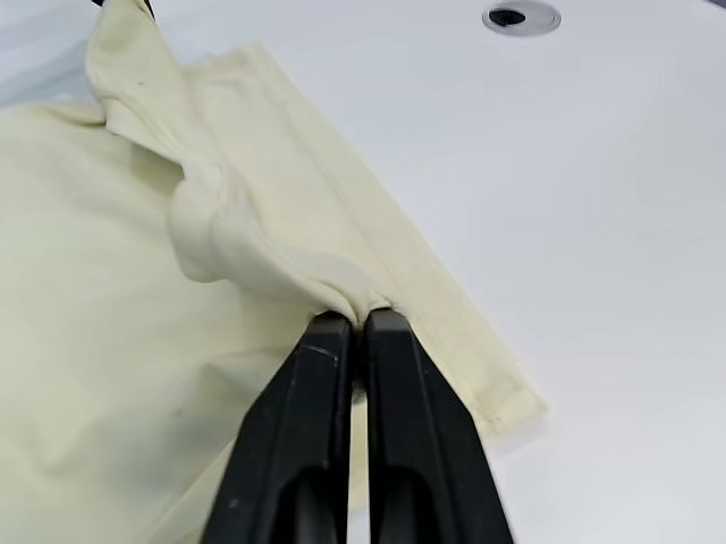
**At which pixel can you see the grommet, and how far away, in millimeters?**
[521, 17], 278 mm

